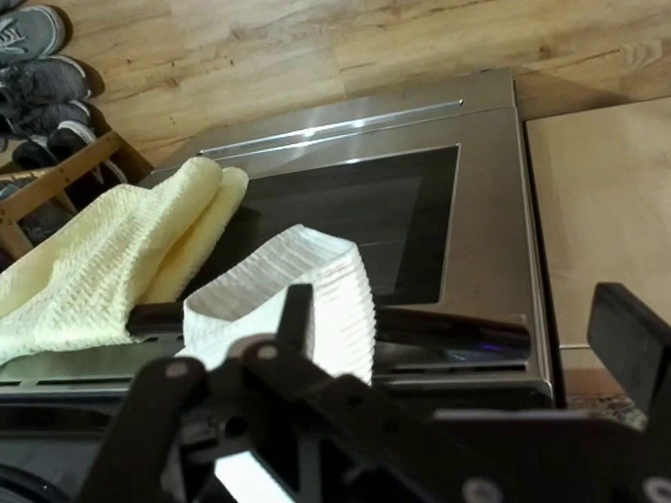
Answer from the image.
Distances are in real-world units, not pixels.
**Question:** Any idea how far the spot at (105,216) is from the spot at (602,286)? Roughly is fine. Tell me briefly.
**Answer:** That's roughly 734mm.

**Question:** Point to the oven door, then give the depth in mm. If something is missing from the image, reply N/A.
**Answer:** (414,223), 618mm

